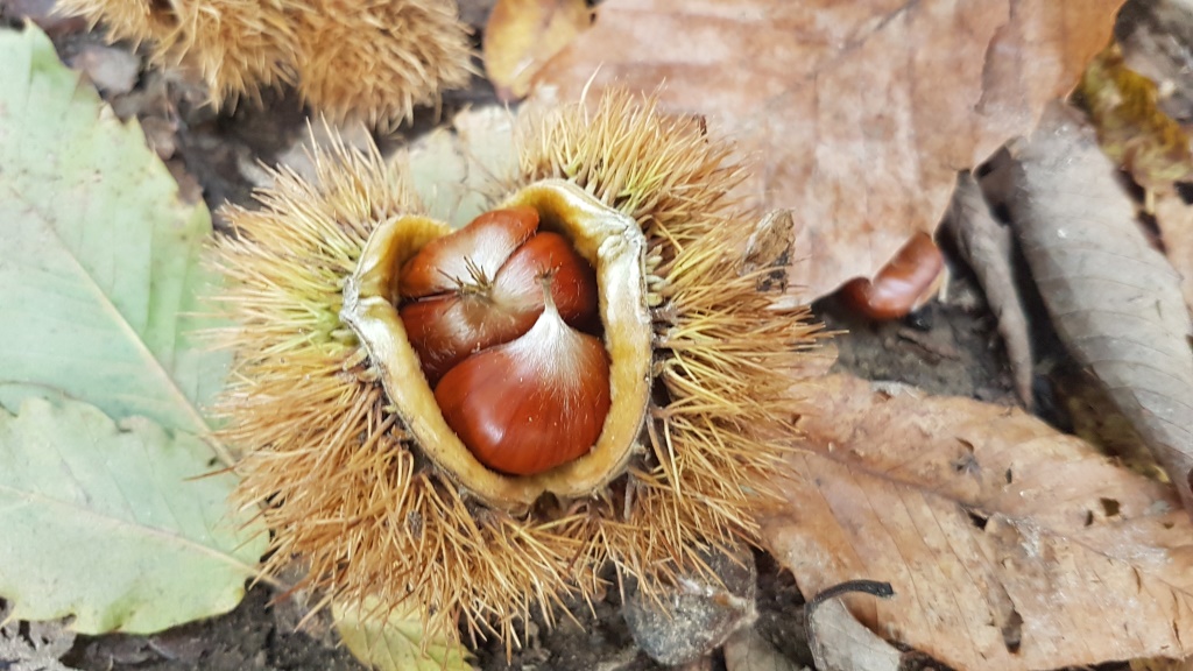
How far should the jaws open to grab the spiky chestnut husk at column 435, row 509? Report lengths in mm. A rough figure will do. A grasp on the spiky chestnut husk at column 435, row 509 requires a jaw opening of about 84 mm.
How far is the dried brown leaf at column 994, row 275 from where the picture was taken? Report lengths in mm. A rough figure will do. The depth of the dried brown leaf at column 994, row 275 is 188 mm.
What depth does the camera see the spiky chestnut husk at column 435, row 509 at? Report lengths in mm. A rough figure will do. In camera coordinates, the spiky chestnut husk at column 435, row 509 has a depth of 136 mm.
